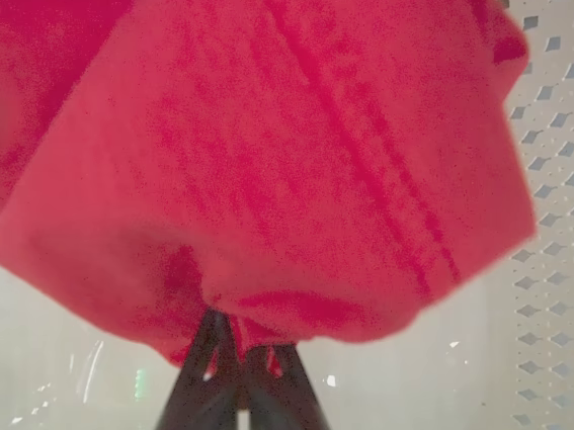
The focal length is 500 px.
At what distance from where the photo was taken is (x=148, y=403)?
173mm

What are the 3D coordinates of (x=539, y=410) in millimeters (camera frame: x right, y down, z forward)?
(79, 61, 155)

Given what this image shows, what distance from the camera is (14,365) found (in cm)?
17.1

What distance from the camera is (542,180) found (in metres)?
0.159

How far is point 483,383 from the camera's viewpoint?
177 mm

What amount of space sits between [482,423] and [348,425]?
0.048 metres

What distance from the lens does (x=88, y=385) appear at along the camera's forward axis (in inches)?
6.80

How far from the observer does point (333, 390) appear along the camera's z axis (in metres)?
0.190

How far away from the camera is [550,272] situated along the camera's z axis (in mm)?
157

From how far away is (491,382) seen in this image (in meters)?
0.174

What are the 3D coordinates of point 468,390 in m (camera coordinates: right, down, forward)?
(0.066, 0.064, 0.181)

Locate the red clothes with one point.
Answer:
[259, 124]
